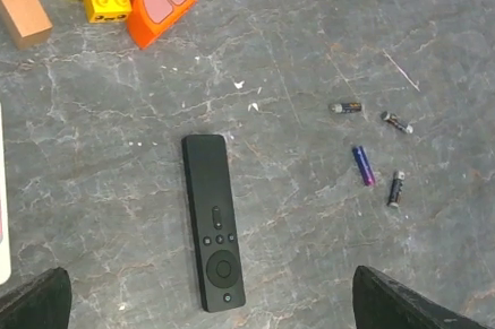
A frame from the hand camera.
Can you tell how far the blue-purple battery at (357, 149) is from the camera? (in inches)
About 20.3 in.
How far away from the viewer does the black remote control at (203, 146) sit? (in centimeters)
Approximately 41.7 cm.
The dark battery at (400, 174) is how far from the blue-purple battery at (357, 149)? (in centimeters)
My estimate is 6.7 cm.
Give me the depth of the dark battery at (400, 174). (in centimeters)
It's 54.4 cm away.
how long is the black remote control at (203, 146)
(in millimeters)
I'd put the black remote control at (203, 146) at 149 mm.
